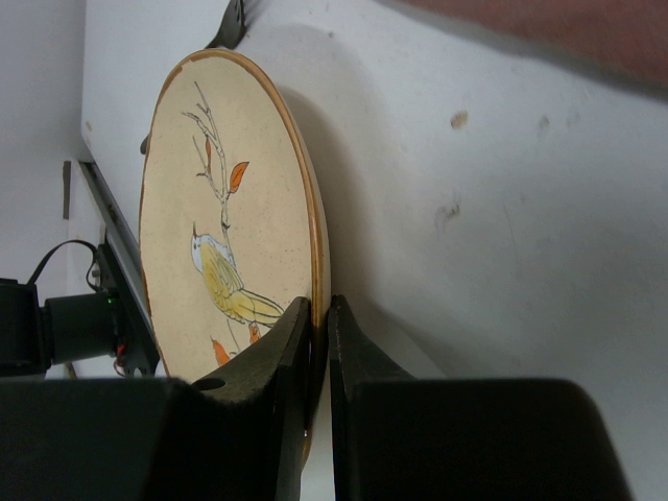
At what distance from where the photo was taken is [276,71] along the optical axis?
0.18 m

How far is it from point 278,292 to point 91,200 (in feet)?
1.24

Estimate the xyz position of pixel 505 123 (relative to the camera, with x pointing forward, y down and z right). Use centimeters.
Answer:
(10.6, -3.4, 4.4)

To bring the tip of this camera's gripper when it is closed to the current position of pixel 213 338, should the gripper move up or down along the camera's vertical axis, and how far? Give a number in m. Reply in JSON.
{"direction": "down", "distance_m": 0.028}

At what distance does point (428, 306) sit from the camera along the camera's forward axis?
0.424 feet

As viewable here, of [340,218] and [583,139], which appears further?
[340,218]

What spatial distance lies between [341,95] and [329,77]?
1.1cm

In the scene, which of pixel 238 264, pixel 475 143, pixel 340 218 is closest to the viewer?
pixel 475 143

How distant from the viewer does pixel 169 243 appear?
0.26 m

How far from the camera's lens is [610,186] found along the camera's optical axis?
8.9 cm

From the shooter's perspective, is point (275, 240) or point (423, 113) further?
point (275, 240)

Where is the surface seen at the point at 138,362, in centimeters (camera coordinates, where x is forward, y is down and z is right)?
(38.0, 10.1, -18.3)

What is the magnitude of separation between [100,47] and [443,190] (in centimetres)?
46.5

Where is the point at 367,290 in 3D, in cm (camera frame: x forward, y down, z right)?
(14.9, 1.3, 1.2)

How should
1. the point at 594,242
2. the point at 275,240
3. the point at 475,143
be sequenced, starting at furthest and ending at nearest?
the point at 275,240 > the point at 475,143 > the point at 594,242

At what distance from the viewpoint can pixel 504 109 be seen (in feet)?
0.35

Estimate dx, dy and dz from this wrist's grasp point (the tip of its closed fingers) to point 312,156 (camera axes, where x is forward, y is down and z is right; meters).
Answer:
(0.020, -0.059, -0.004)

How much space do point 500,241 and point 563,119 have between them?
3.3cm

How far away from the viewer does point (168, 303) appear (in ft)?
0.86

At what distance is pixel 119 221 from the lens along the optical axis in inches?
16.52

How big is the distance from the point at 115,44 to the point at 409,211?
39.5 centimetres

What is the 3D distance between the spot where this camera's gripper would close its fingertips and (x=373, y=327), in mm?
20

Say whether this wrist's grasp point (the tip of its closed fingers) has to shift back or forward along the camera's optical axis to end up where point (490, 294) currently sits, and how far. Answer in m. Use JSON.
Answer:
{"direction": "back", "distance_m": 0.036}

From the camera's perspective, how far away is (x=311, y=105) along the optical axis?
16.7 centimetres

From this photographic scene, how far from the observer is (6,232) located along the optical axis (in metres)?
0.59

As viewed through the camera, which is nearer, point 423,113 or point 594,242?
point 594,242
